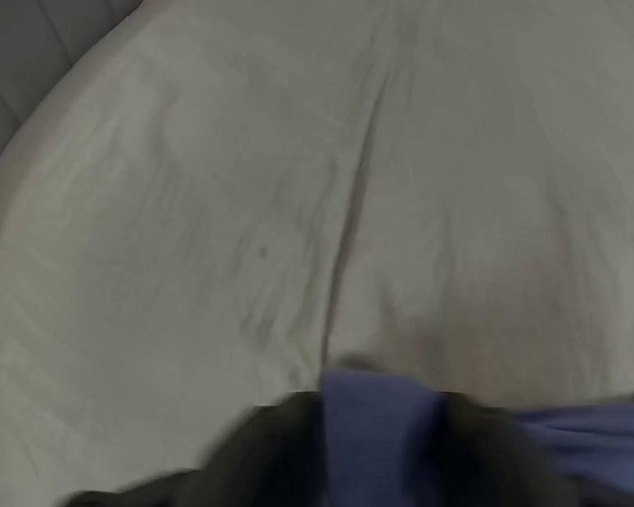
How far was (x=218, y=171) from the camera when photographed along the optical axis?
6.61 inches

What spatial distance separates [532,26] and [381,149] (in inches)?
9.43

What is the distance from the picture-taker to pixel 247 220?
0.489 ft

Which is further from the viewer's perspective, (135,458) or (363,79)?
(363,79)

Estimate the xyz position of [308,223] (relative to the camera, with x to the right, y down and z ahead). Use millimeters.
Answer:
(-4, -13, 141)

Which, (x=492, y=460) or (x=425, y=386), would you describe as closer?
(x=492, y=460)

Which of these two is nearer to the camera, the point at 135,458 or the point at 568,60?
the point at 135,458

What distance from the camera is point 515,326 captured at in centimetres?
10.3

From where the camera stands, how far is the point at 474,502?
0.06 m

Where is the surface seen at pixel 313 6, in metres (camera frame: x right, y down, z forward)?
(-0.016, -0.248, 0.262)

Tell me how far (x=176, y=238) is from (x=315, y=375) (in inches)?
3.79

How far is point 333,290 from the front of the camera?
4.93 inches

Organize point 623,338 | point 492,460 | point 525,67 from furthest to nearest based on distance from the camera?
point 525,67 → point 623,338 → point 492,460

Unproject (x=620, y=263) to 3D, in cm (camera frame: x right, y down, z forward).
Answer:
(13.9, 0.4, 10.1)

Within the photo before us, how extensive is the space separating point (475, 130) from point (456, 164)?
30 mm

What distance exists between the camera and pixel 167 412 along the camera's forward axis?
0.12 metres

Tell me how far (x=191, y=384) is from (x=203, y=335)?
0.02 metres

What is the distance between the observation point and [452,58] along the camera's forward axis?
0.605ft

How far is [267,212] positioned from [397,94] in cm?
10.5

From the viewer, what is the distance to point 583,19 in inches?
8.39

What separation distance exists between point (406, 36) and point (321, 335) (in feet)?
0.75

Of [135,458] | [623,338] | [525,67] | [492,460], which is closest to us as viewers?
[492,460]

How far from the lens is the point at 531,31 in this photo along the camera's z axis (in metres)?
0.20
